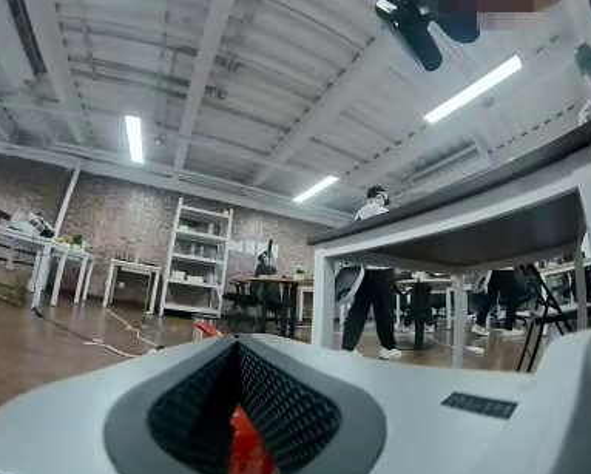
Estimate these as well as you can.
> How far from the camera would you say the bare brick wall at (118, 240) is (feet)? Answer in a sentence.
The bare brick wall at (118, 240) sits about 11.5 feet away.
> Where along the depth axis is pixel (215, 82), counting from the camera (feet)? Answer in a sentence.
It's about 8.1 feet away.
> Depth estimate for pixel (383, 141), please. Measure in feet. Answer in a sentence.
I'd estimate 12.4 feet.
